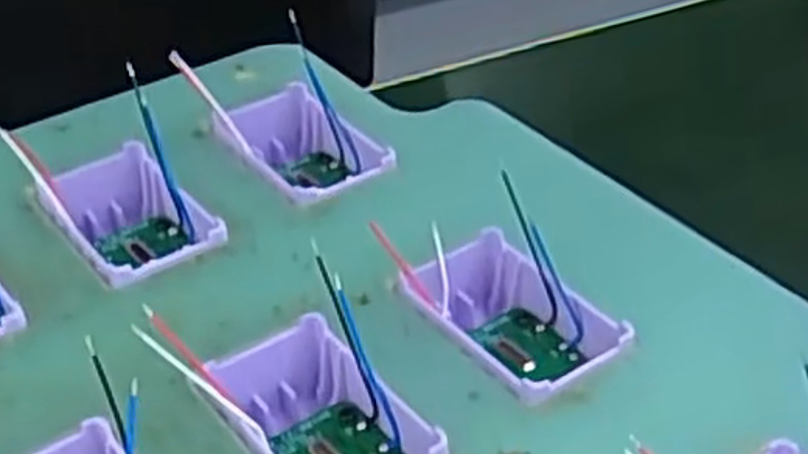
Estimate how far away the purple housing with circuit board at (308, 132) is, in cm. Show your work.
Opposite edges: (213, 112), (396, 164)
Physical span ≈ 3.3 cm
Span in pixels = √((396 − 213)² + (164 − 112)²) = 190 px
Focal length ≈ 1040 px
Depth = focal length × physical span / span in pixels = 1040 × 3.3 / 190 = 18.1 cm
